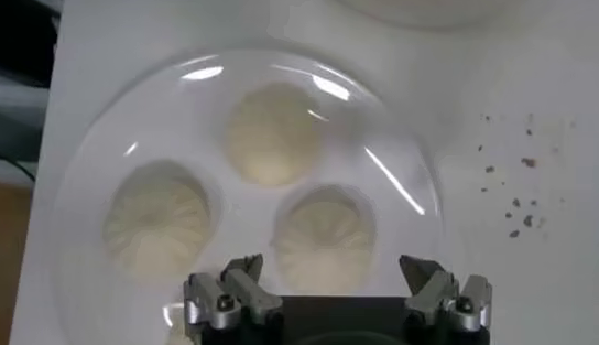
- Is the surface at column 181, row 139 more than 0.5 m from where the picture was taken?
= No.
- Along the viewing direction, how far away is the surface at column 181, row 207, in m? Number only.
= 0.279
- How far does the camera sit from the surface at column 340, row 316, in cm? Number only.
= 14.8
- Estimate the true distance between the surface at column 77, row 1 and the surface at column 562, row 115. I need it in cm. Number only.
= 47.9
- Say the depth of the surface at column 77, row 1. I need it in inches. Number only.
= 13.4
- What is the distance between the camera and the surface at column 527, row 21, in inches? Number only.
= 14.2
